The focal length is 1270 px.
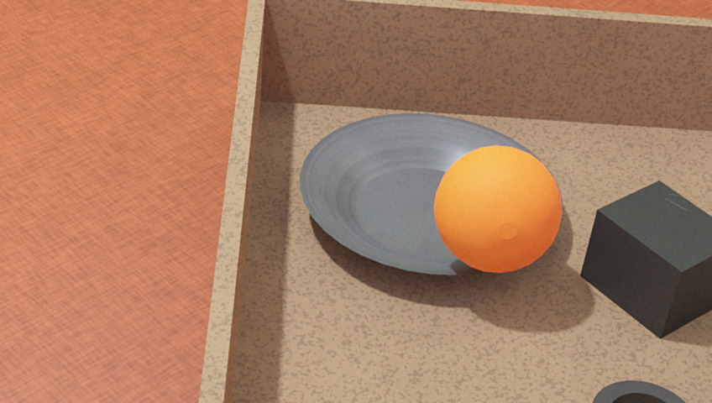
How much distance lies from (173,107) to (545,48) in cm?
22.2

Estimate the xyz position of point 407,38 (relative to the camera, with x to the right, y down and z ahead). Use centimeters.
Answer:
(3.0, -9.5, 73.2)

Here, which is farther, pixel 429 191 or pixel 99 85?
pixel 99 85

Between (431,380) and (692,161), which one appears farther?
(692,161)

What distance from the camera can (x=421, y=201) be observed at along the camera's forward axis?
687 millimetres

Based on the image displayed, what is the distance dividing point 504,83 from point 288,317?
22.4cm

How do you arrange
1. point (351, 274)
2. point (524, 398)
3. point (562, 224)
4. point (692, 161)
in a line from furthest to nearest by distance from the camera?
point (692, 161) > point (562, 224) > point (351, 274) > point (524, 398)

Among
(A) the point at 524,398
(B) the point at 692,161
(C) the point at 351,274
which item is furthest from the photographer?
(B) the point at 692,161

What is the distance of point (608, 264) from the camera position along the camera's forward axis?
63.5 cm

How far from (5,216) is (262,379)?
0.580ft

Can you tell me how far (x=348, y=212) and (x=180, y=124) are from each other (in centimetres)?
13.0

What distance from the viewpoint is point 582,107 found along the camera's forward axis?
2.503 ft

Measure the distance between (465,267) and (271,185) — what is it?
12.7cm

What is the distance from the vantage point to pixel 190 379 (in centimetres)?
57.8

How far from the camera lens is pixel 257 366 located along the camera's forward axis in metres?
0.584

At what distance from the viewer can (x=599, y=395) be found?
0.562m

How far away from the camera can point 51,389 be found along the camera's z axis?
1.859ft

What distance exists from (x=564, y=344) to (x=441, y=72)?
0.204 m

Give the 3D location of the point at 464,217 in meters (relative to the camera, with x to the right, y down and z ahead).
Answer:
(0.051, 0.008, 0.589)

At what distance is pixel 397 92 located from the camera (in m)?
0.755

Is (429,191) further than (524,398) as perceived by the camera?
Yes

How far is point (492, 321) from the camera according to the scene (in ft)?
2.042

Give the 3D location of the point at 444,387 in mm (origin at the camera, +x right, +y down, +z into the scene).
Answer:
(41, 86, 584)
